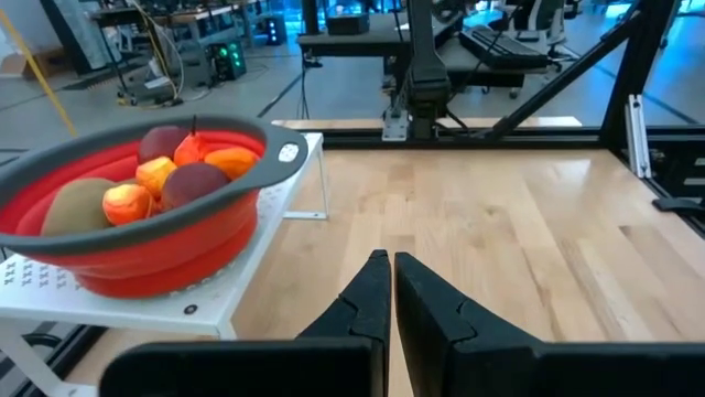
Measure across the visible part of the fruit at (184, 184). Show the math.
Real size ≈ 3.7 cm
Edges: (162, 195), (219, 168)
Size in the image = sqrt((219 - 162)^2 + (195 - 168)^2) = 63 px
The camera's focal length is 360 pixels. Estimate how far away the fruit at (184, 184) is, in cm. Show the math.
Distance from the camera = focal length * real size / size in the image = 360 * 3.7 / 63 = 21.1 cm
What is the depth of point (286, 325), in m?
0.391
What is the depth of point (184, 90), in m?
4.459
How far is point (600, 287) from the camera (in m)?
0.403
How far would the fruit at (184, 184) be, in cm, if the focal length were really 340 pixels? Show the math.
Distance from the camera = focal length * real size / size in the image = 340 * 3.7 / 63 = 20.0 cm
